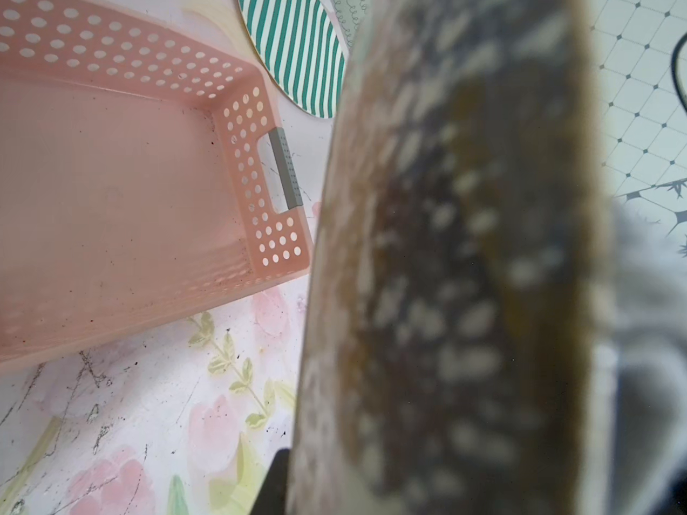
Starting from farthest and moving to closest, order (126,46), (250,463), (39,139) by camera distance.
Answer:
(250,463) → (126,46) → (39,139)

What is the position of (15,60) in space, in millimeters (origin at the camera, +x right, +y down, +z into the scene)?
(-239, -135, 253)

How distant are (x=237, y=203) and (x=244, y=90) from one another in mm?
113

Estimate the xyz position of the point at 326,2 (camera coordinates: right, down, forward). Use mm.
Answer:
(-35, -448, 689)

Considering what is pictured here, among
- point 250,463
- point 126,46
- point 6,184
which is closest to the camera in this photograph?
point 6,184

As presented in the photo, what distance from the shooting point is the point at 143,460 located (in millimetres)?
282

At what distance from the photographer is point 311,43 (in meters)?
0.62

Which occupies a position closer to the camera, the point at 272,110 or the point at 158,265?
the point at 158,265

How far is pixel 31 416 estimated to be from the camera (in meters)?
0.23

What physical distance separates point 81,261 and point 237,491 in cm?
24.1

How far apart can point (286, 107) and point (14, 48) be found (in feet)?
1.08

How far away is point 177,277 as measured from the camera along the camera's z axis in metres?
0.34

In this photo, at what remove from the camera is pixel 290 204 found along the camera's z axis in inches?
14.87

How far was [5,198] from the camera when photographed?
24.2cm

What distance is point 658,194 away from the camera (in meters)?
0.64

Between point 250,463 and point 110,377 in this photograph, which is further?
point 250,463

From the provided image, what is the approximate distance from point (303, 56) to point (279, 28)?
52mm

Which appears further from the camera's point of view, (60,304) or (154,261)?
(154,261)

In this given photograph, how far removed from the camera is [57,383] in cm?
24.7

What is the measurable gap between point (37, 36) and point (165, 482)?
0.33m

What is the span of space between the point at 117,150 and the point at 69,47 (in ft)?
0.25

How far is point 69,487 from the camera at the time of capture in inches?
9.45

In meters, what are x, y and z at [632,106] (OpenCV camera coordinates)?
(0.463, -0.228, 0.618)
